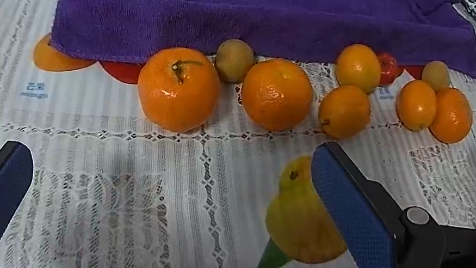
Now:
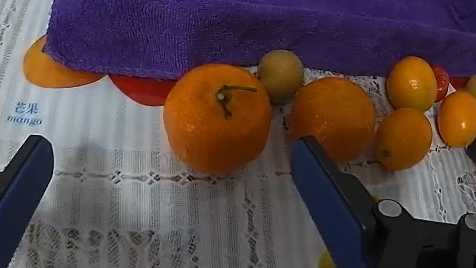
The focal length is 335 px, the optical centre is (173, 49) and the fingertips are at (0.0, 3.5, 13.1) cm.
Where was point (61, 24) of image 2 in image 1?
[63, 23]
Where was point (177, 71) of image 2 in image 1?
[150, 56]
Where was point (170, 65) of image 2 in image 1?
[145, 52]
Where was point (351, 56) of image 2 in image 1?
[299, 45]
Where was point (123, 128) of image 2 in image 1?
[109, 99]
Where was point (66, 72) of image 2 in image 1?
[66, 59]
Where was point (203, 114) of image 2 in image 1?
[163, 82]
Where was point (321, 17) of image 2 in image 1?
[267, 11]
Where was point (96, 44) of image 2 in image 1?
[89, 38]
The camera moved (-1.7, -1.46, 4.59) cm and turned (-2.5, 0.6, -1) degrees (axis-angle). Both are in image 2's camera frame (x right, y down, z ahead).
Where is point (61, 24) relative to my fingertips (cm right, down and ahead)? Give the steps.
In image 1: (63, 23)
Lens distortion: small
Corrected for the turn = (63, 23) rotated by (2.5, -0.6, 1) degrees = (59, 6)
Shift in y = 6 - 24 = -18 px
Pixels from centre = 6 - 49 = -43 px
Depth = (focal length * move down - pixels from centre * move ahead) / shift = (335 * (-1.46) - (-43) * 4.59) / (-18) = (-489.1 - (-197.37)) / (-18) = -291.73 / (-18) = 16.2 cm
Right of the camera ~ -5.6 cm
Down from the camera ~ -1.2 cm
Offset = (right, down, depth) - fingertips = (-5.6, -1.2, 16.2) - (0.0, 3.5, 13.1) = (-5.6, -4.7, 3.1) cm
If I closed now, would that point be between the fingertips? no
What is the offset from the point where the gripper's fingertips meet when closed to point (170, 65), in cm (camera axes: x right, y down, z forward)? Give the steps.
In image 1: (145, 52)
Lens distortion: small
Corrected for the turn = (145, 52) rotated by (2.5, -0.6, 1) degrees = (142, 37)
Shift in x = 142 - 170 = -28 px
Pixels from centre = 142 - 173 = -31 px
Depth = (focal length * move right - pixels from centre * move ahead) / shift = (335 * (-1.7) - (-31) * 4.59) / (-28) = (-569.5 - (-142.29)) / (-28) = -427.21 / (-28) = 15.3 cm
Right of the camera = (x - centre x) * depth / focal length = (170 - 173) * 15.3 / 335 = -0.1 cm
Down from the camera = (y - centre y) * depth / focal length = (65 - 49) * 15.3 / 335 = 0.7 cm
Offset = (right, down, depth) - fingertips = (-0.1, 0.7, 15.3) - (0.0, 3.5, 13.1) = (-0.1, -2.8, 2.2) cm
If I closed now, would that point be between the fingertips? no
